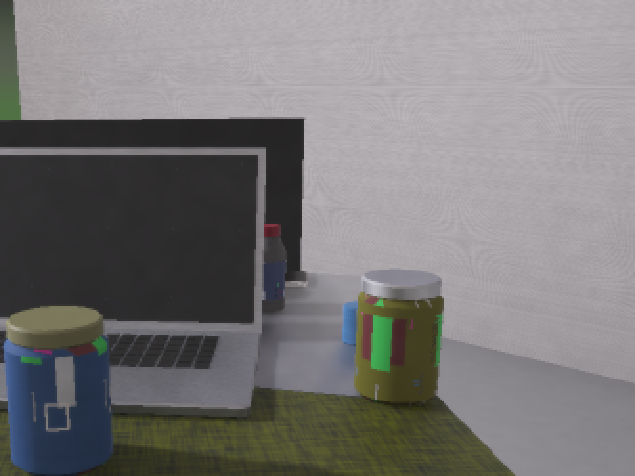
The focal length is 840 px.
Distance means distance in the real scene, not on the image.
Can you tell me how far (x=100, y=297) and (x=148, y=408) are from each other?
271 mm

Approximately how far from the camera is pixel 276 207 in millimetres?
1507

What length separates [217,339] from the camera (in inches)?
36.94

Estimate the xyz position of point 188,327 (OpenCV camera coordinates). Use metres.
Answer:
(-0.150, 0.105, 0.974)

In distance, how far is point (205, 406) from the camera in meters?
0.743

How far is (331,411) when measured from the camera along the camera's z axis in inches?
30.49

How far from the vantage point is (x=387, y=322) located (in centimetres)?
77.5

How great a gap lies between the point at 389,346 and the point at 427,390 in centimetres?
5.9

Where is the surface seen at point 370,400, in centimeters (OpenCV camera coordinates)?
(5.0, 15.4, 80.3)

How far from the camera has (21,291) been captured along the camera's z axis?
38.40 inches

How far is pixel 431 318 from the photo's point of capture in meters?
0.781

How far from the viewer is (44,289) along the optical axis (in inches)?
38.45

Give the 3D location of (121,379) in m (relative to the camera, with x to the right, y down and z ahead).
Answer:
(-0.190, 0.138, 0.801)

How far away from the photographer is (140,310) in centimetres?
97.5
